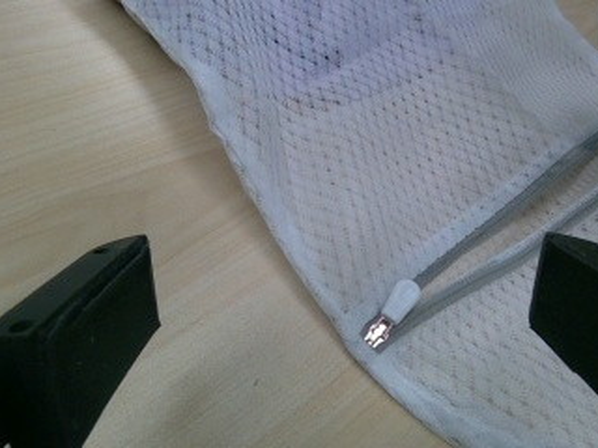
Operator: whether the point at 400,88 is farther from the viewer than the point at 378,187
(Y/N)
Robot: Y
Operator: Farther one, the grey zipper at 524,200 or the point at 232,370?
Robot: grey zipper at 524,200
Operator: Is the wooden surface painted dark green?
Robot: No, it's light, pale wood.
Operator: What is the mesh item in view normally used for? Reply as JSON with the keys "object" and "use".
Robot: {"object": "mesh bag", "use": "holding items, such as delicate clothes in the wash"}
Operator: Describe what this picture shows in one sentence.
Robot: A white mesh bag with a partly open grey zipper lies on a light wooden surface, between two black gripper fingers.
